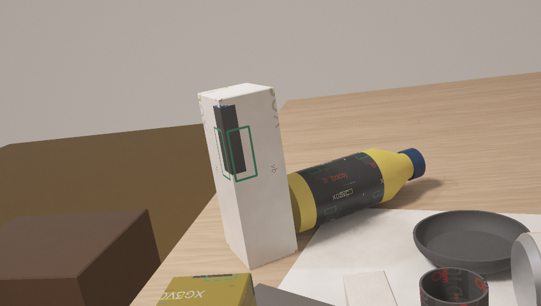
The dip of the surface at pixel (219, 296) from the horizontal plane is 0°.
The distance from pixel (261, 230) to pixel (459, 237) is 15.0 cm.
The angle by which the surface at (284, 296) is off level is 0°.
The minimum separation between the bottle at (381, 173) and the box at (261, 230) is 1.1 cm.
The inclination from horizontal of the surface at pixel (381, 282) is 0°.
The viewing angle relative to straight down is 74°.
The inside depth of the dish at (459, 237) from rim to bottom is 1.3 cm.
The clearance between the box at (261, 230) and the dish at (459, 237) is 9.0 cm.
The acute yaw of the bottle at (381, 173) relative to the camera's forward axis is 67°.
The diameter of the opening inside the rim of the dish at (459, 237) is 7.4 cm.
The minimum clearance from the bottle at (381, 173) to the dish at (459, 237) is 5.9 cm.
